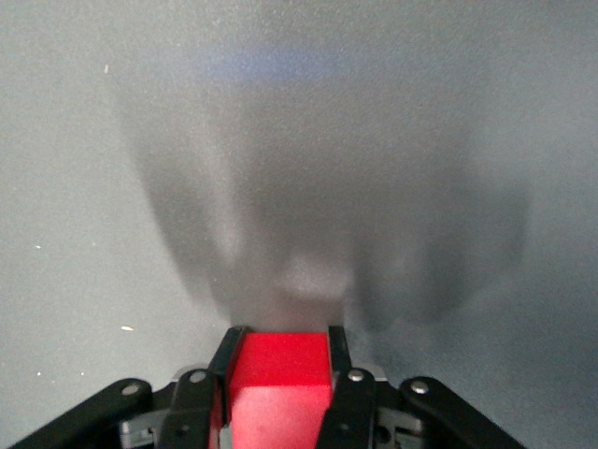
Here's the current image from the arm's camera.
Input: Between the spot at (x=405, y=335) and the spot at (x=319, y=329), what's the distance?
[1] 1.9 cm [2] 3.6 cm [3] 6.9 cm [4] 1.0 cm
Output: 2
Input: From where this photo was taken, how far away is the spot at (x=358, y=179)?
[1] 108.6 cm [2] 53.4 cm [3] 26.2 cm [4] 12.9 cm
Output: 4
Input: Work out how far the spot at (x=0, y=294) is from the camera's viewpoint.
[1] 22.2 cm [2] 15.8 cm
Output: 2
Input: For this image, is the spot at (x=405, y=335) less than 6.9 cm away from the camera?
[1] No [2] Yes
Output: 1
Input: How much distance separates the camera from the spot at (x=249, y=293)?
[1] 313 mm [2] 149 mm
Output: 2
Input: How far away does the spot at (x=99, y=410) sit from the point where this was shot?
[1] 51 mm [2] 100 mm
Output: 2
